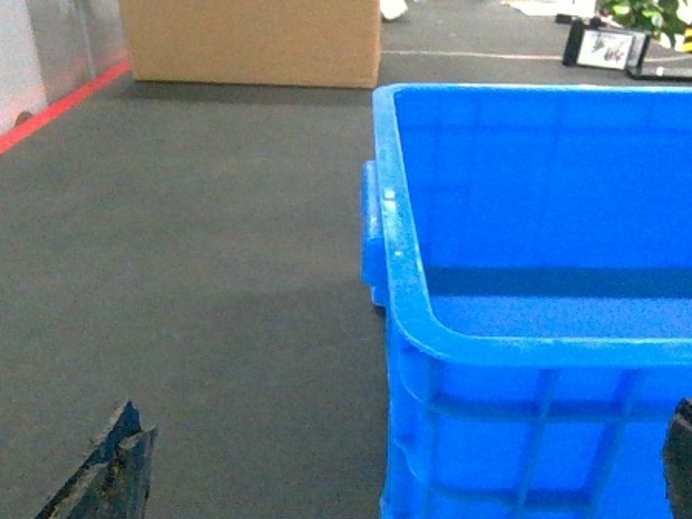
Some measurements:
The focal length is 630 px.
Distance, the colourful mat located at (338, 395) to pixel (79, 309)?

no colourful mat in this image

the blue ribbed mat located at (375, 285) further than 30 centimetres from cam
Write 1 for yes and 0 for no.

not in frame

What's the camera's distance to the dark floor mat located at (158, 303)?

52.0 centimetres

